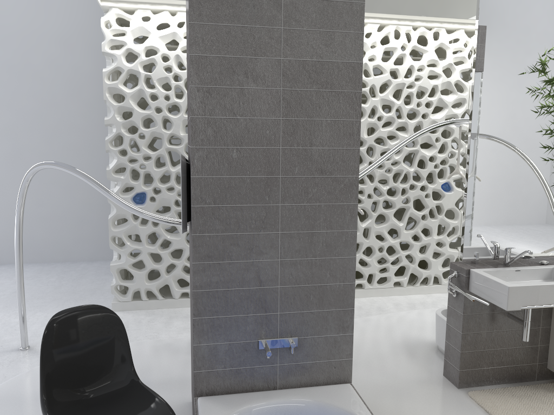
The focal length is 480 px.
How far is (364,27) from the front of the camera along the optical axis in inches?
207

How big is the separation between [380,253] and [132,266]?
2805 millimetres

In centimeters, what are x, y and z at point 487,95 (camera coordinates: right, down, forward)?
(139, -74, 317)

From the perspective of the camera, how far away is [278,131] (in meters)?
2.21

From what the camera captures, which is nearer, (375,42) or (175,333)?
(175,333)

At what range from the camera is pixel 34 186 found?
691 centimetres

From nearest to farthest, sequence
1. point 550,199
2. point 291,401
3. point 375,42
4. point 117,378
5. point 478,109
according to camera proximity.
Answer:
point 291,401
point 117,378
point 478,109
point 550,199
point 375,42

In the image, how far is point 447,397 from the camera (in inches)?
126

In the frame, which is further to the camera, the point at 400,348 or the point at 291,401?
the point at 400,348

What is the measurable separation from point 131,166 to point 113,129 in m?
0.41

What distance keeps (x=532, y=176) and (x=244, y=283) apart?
7.43 ft

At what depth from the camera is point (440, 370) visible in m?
3.56

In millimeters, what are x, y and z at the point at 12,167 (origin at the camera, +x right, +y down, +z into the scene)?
(-3754, -565, 6815)

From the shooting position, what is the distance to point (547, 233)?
3.41 m

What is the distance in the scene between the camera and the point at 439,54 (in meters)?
6.01

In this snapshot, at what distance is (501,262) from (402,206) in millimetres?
2288

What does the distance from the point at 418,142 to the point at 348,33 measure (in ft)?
11.8

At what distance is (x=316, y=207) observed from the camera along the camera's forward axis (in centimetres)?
230

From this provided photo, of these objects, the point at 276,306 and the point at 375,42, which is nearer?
the point at 276,306

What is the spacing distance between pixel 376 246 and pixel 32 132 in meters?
5.02

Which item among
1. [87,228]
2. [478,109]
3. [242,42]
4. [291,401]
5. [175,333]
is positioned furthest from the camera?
[87,228]

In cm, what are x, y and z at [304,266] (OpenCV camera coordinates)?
(14, 29, 233)

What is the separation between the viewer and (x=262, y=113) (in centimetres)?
218
